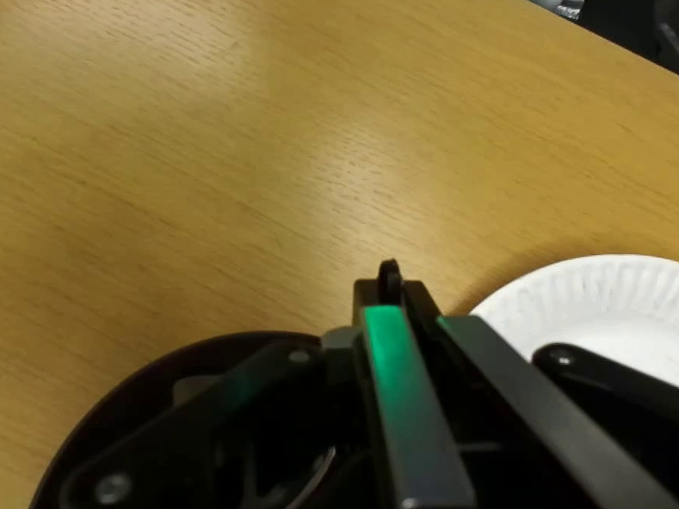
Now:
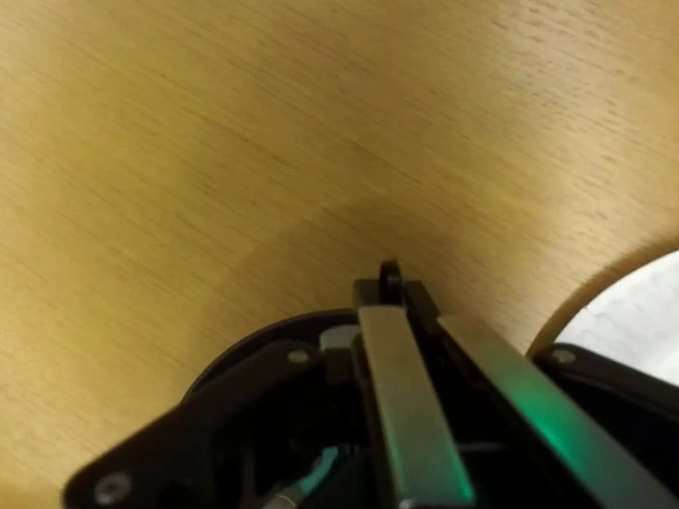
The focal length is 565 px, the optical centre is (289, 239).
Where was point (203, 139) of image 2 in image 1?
[82, 204]
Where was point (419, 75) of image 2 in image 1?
[299, 142]
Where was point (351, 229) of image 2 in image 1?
[246, 288]
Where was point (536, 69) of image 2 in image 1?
[395, 139]
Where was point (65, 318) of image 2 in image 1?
out of view
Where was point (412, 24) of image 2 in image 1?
[289, 99]
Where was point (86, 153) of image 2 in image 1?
out of view
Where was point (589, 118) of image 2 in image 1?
[442, 179]
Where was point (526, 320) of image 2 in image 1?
hidden
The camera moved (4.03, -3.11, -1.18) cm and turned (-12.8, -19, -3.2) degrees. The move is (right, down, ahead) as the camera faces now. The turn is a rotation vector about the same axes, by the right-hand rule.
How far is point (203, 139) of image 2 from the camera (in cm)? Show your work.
Same point in image 1: (82, 204)
Lens distortion: small
Corrected for the turn = (82, 204) rotated by (12.8, 19, 3.2) degrees = (280, 72)
Parallax in x = 280 - 203 = 77 px
Pixels from centre = 280 - 289 = -9 px
Depth = (focal length × move right - pixels from centre × move ahead) / parallax = (565 × 4.03 - (-9) × (-1.18)) / 77 = (2276.95 - 10.62) / 77 = 2266.33 / 77 = 29.4 cm
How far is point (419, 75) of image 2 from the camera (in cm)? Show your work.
Same point in image 1: (299, 142)
Lens distortion: small
Corrected for the turn = (299, 142) rotated by (12.8, 19, 3.2) degrees = (514, -2)
Parallax in x = 514 - 419 = 95 px
Pixels from centre = 514 - 289 = 225 px
Depth = (focal length × move right - pixels from centre × move ahead) / parallax = (565 × 4.03 - 225 × (-1.18)) / 95 = (2276.95 - (-265.5)) / 95 = 2542.45 / 95 = 26.8 cm
